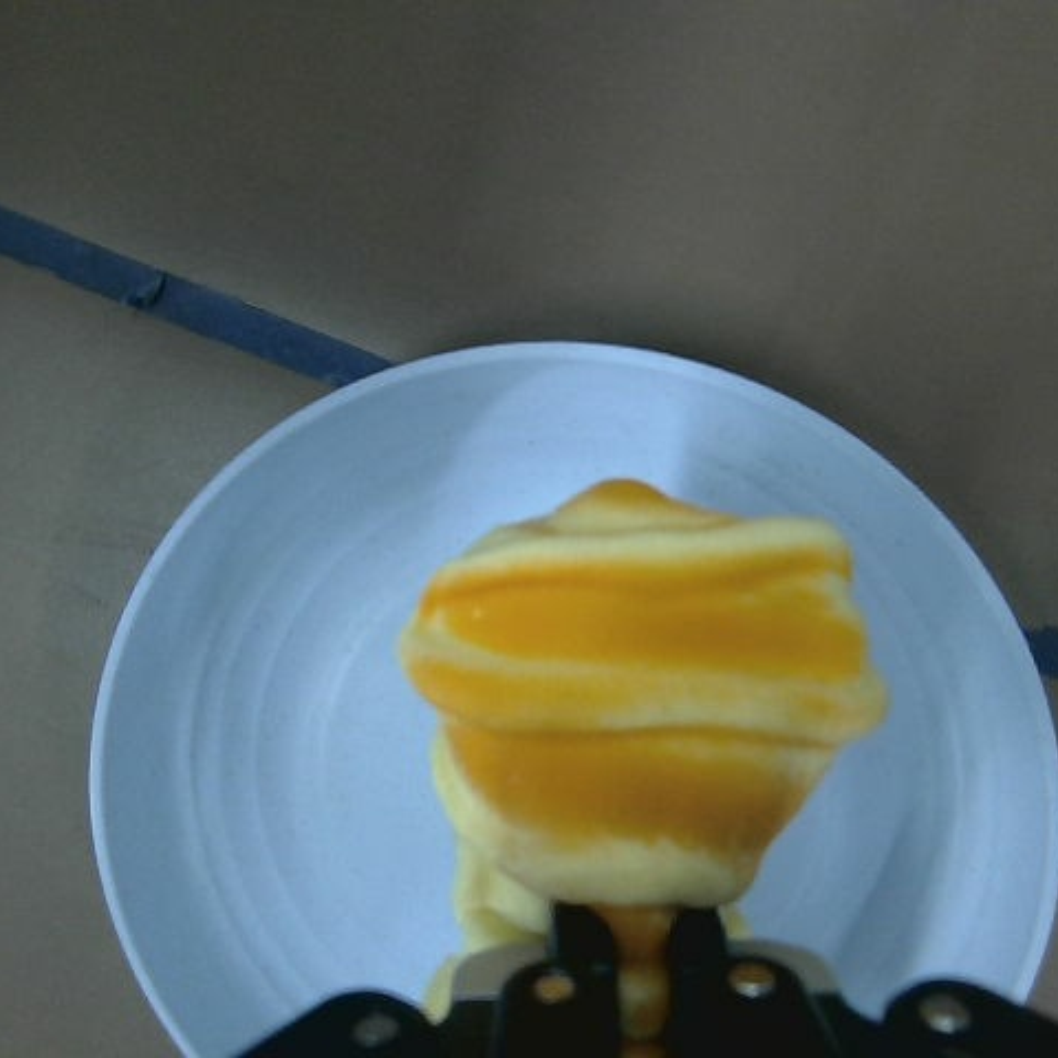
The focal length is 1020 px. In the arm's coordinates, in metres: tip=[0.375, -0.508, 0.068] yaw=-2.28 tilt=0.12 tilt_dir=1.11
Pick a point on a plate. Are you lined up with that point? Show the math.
Plate: pixel (274, 843)
Spot straight below the gripper: (624, 905)
Error right in the image ≈ -0.085 m
Error up in the image ≈ -0.023 m, ignoring height (the point only appears above the landing spot because of the viewpoint)
Image right, in the arm's axes = (cos(yaw), sin(yaw)) = (cos(-2.28), sin(-2.28)) = (-0.651, -0.759)
Image up, in the arm's axes = (-sin(yaw), cos(yaw)) = (0.759, -0.651)
Move = error right × image right + error up × image up = -0.085 × (-0.651, -0.759) + (-0.023) × (0.759, -0.651) = (0.038, 0.079) m
Target = tip + move = (0.375, -0.508) + (0.038, 0.079) = (0.413, -0.429) m
Length of the move = √(0.038² + 0.079²) = 0.088 m
Lined up (within 0.02 m)? 0.088 ≥ 0.02, so no
